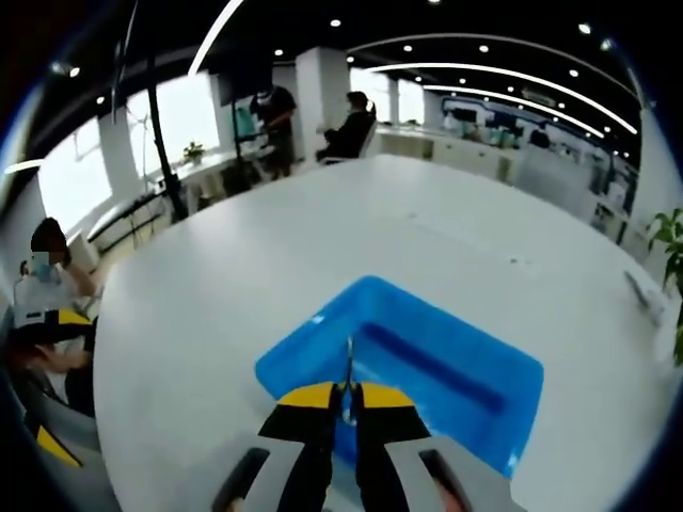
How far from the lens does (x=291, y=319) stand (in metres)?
0.228

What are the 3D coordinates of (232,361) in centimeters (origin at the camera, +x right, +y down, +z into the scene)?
(-10.9, 8.6, 18.8)

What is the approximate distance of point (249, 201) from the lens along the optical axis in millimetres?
539

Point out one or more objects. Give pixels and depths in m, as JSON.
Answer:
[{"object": "blue tray", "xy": [469, 421], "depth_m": 0.128}]

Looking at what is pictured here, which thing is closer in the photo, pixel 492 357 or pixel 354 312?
pixel 492 357

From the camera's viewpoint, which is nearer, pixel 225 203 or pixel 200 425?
pixel 200 425

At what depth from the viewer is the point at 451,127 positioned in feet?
11.775

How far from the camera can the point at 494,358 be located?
0.428 feet

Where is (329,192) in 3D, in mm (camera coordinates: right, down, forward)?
(-38, -195, 531)

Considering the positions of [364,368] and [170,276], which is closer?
[364,368]

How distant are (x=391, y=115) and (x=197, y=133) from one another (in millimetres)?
4119

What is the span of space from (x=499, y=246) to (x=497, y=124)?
5100mm

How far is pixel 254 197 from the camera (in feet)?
1.815

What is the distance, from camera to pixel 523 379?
0.111 meters

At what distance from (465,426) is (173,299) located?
0.374 meters

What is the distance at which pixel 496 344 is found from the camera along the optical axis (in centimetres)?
12.7

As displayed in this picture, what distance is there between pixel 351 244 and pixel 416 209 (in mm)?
185

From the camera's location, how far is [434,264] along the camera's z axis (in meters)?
0.288
